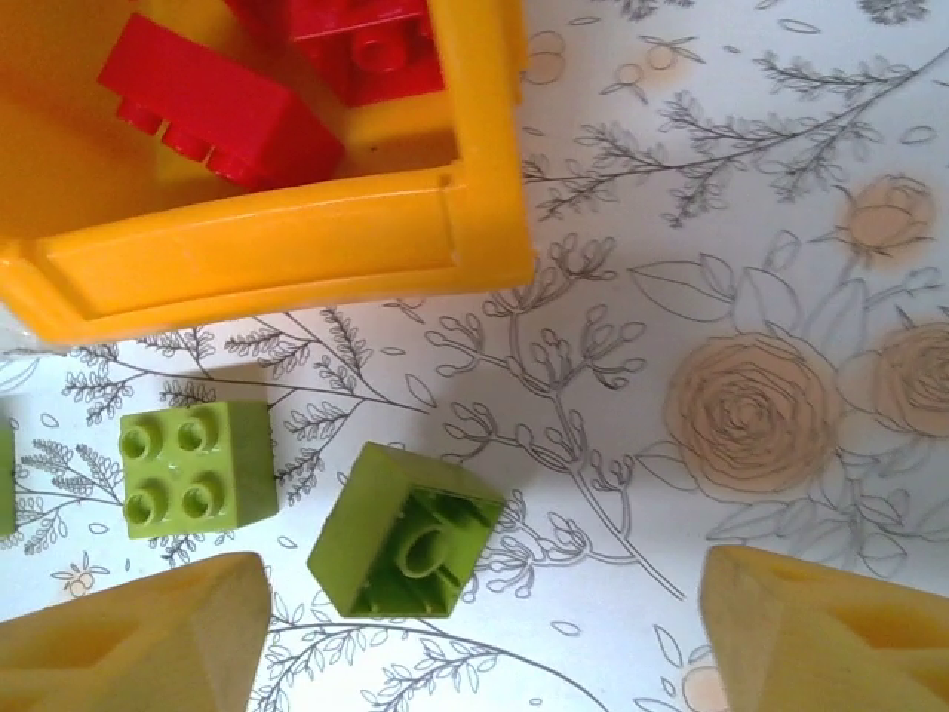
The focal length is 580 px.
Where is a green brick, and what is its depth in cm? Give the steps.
Location: (409, 522)
Edges: (334, 507), (470, 575)
Span in the image = sqrt((470 - 334)**2 + (575 - 507)**2) = 152 px
Physical span ~ 3.5 cm
Distance from the camera = focal length * physical span / span in the image = 580 * 3.5 / 152 = 13.4 cm
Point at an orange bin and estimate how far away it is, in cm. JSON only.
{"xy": [126, 241], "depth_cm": 12.1}
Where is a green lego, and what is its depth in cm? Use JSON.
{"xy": [8, 518], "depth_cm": 17.3}
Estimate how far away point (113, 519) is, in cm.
16.9
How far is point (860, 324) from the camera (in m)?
0.134
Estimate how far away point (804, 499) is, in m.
0.134
